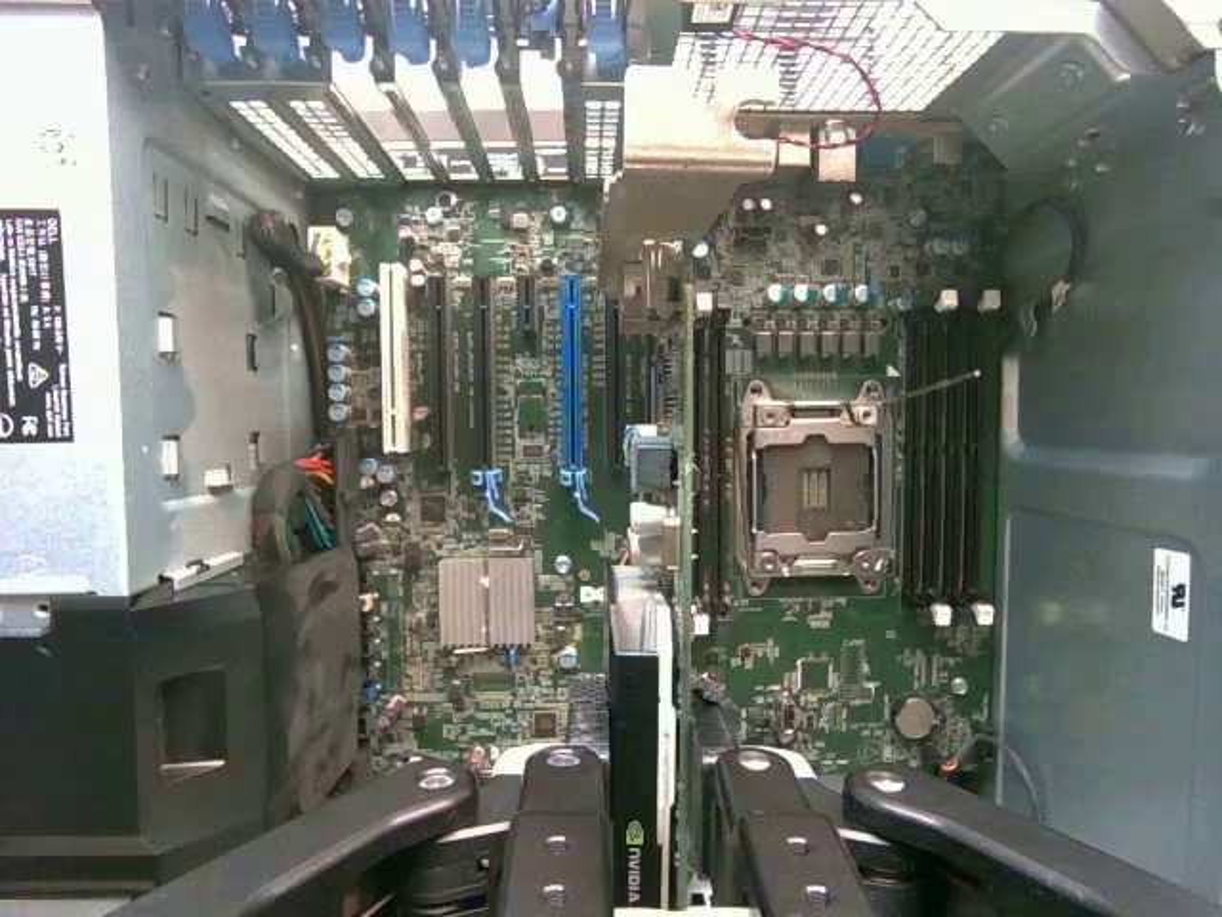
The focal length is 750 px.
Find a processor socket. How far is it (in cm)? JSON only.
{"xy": [812, 459], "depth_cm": 36.0}
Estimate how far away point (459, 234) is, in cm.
35.2
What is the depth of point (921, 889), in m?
0.093
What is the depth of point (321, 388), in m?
0.351
